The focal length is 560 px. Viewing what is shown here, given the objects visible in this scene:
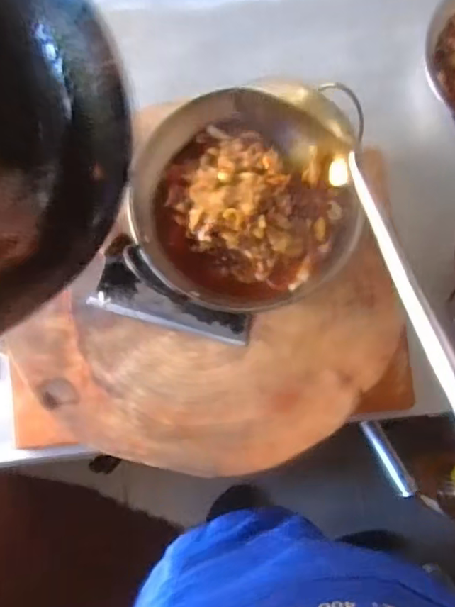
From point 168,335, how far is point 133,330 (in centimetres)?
3.7

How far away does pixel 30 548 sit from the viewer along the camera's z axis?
123.5 cm

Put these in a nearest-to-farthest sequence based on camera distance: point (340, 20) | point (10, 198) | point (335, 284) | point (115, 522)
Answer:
1. point (10, 198)
2. point (335, 284)
3. point (340, 20)
4. point (115, 522)

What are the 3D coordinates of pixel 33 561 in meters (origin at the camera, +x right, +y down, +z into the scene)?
(-0.428, 0.575, 1.229)

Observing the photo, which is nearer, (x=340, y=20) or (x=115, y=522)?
(x=340, y=20)

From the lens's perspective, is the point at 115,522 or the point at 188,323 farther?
the point at 115,522

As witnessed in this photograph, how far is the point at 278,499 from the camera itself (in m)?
1.366

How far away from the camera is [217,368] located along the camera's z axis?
0.620m

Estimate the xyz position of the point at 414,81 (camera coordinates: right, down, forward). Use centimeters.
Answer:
(25.1, -28.8, 77.5)

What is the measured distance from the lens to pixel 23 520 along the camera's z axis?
1.244 meters

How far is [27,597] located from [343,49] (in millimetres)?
1214

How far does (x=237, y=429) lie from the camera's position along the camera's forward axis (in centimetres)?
60.4

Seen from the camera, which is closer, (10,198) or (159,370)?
(10,198)

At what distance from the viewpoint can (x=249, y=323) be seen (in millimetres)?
618

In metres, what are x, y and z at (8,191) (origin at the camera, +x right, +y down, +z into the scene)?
(-0.182, -0.090, 0.523)

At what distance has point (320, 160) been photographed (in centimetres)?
55.3

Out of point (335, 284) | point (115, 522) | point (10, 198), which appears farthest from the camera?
point (115, 522)

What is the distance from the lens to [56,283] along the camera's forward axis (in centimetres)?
45.6

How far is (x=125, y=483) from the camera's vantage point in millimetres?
1343

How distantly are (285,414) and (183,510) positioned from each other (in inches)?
34.78

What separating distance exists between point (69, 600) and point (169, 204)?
3.386 feet

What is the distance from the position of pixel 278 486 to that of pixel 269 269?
3.044 ft

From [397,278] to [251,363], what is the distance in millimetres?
232
